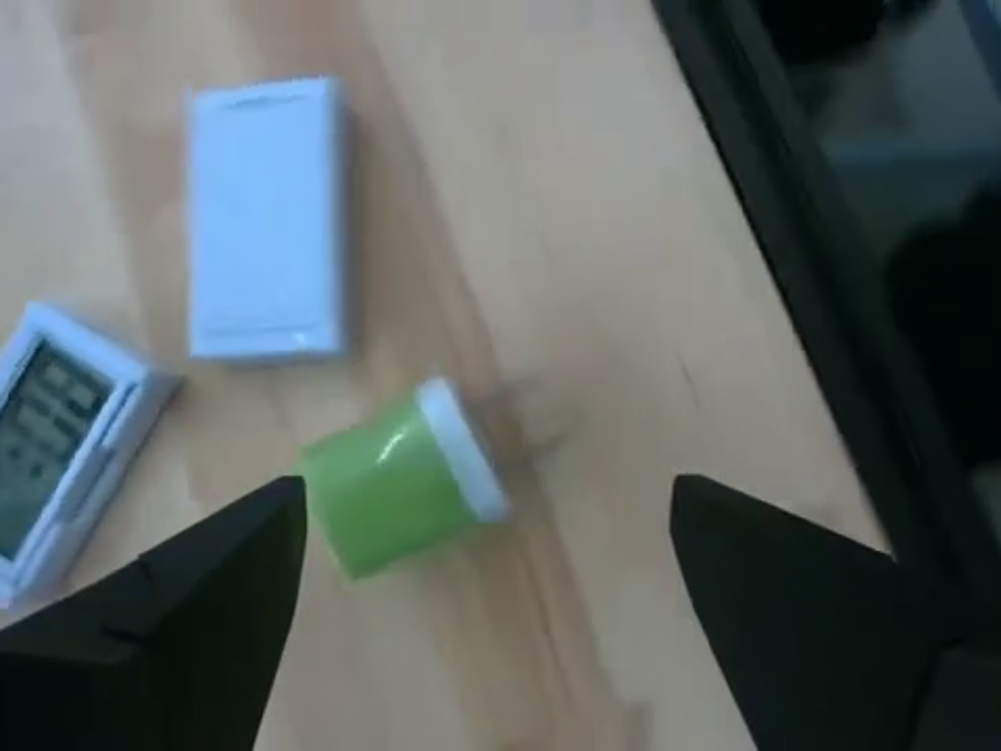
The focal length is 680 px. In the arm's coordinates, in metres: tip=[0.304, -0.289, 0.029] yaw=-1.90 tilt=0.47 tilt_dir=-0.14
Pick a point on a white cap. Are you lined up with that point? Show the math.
White cap: at (466, 451)
Where the gripper would land: (494, 494)
Gap right in the picture ≈ -0.005 m
Gap up in the picture ≈ 0.008 m
Picture right, in the arm's axes = (cos(yaw), sin(yaw)) = (cos(-1.90), sin(-1.90)) = (-0.323, -0.946)
Picture up, in the arm's axes = (-sin(yaw), cos(yaw)) = (0.946, -0.323)
Move = gap right × picture right + gap up × picture up = -0.005 × (-0.323, -0.946) + 0.008 × (0.946, -0.323) = (0.009, 0.002) m
New position = tip + move = (0.304, -0.289) + (0.009, 0.002) = (0.313, -0.287) m
Length of the move = √(0.009² + 0.002²) = 0.009 m
Lined up (within 0.02 m)? 0.009 < 0.02, so yes
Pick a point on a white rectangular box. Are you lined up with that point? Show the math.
White rectangular box: at (263, 217)
Where the gripper would land: (494, 494)
Gap right in the picture ≈ -0.048 m
Gap up in the picture ≈ 0.058 m
Picture right, in the arm's axes = (cos(yaw), sin(yaw)) = (cos(-1.90), sin(-1.90)) = (-0.323, -0.946)
Picture up, in the arm's axes = (-sin(yaw), cos(yaw)) = (0.946, -0.323)
Move = gap right × picture right + gap up × picture up = -0.048 × (-0.323, -0.946) + 0.058 × (0.946, -0.323) = (0.070, 0.027) m
New position = tip + move = (0.304, -0.289) + (0.070, 0.027) = (0.374, -0.262) m
Length of the move = √(0.070² + 0.027²) = 0.075 m
Lined up (within 0.02 m)? 0.075 ≥ 0.02, so no
